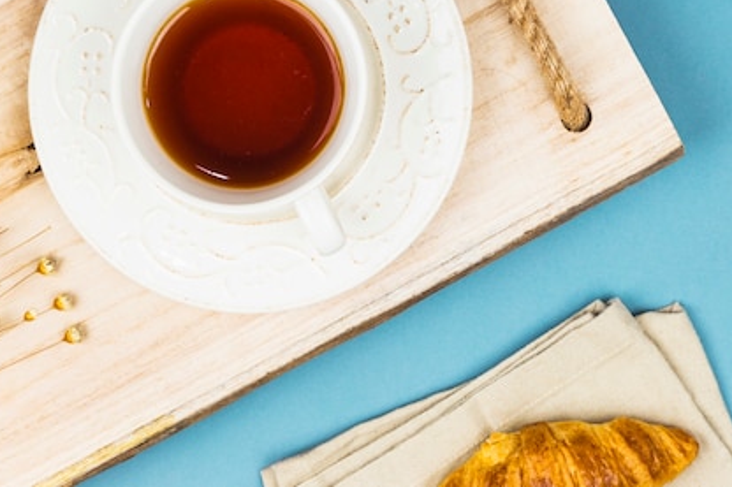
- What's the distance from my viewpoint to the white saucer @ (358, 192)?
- ~0.493 meters.
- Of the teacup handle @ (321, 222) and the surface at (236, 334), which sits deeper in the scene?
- The surface at (236, 334).
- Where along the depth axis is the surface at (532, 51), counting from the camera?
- ~0.519 meters.
